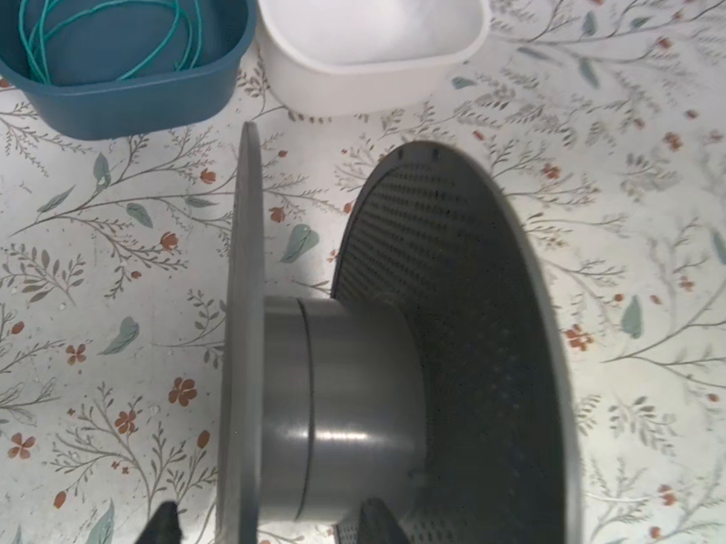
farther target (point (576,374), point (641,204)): point (641,204)
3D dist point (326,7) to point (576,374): 13 inches
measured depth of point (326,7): 15 inches
